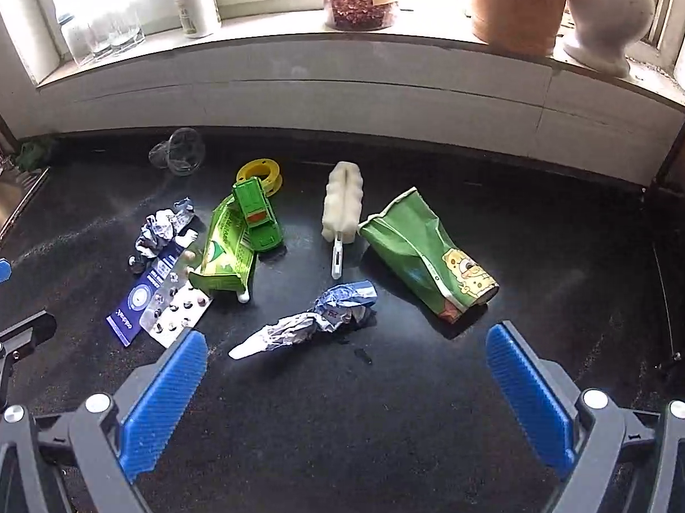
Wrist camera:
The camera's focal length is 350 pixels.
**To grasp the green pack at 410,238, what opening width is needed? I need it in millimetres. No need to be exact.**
58 millimetres.

